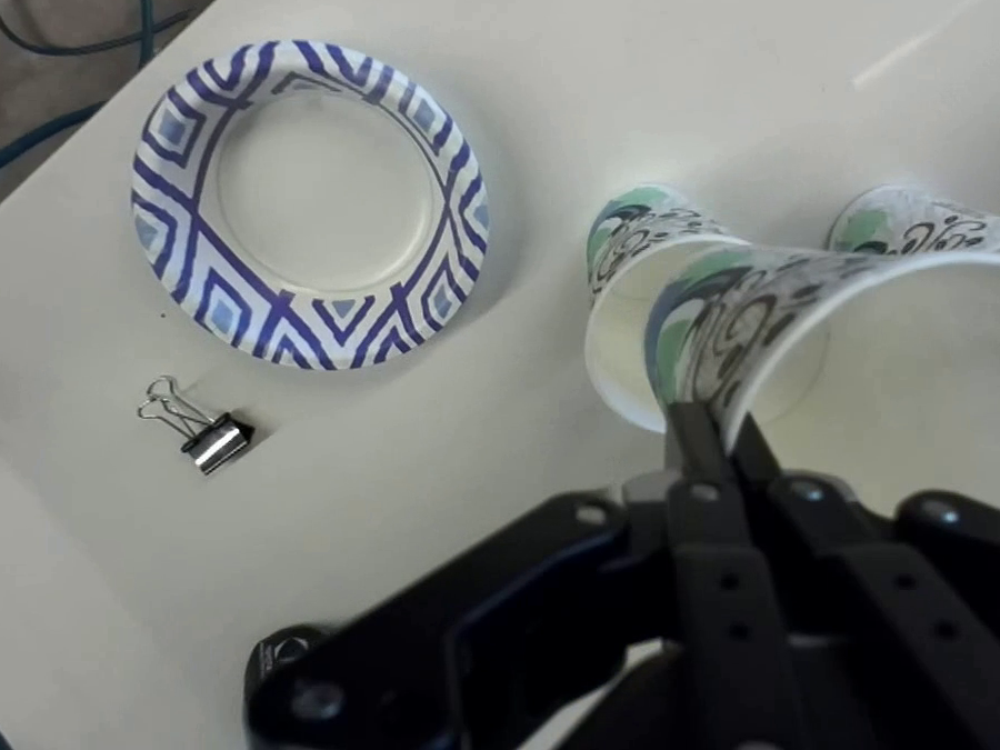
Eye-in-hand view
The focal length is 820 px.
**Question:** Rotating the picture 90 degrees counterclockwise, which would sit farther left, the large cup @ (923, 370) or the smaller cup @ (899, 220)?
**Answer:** the smaller cup

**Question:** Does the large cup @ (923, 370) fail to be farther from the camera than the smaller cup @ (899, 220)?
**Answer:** yes

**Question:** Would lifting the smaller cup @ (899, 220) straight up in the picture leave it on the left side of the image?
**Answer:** no

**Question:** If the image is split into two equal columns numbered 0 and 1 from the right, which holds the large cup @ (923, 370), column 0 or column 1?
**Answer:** column 0

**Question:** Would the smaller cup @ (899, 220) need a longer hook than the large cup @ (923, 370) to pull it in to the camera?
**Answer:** yes

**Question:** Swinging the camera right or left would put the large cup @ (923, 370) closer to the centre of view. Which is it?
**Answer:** right

